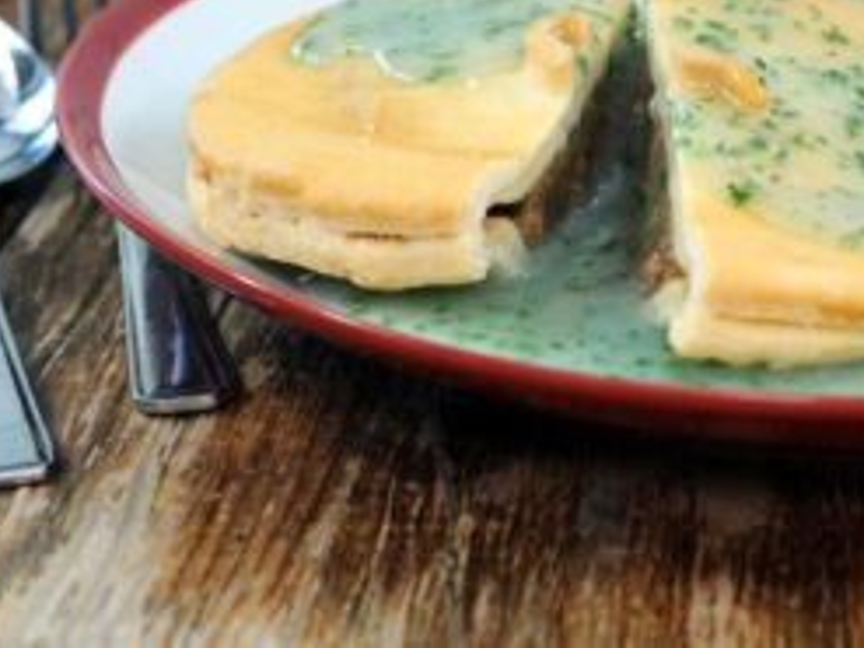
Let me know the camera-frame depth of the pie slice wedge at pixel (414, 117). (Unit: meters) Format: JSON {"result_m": 0.749}
